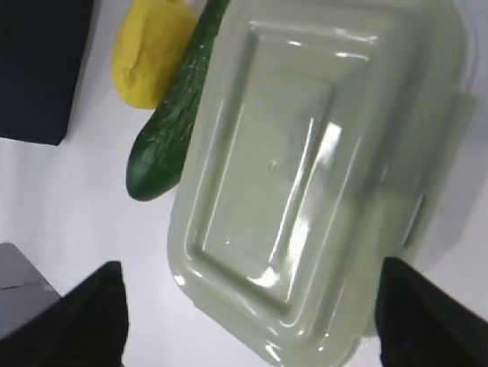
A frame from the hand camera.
Looking down the gripper's axis, the fingertips are behind the lunch box at pixel (308, 177) by 0.042 metres.
In my own camera frame, to point at the lunch box at pixel (308, 177) I have to go up.
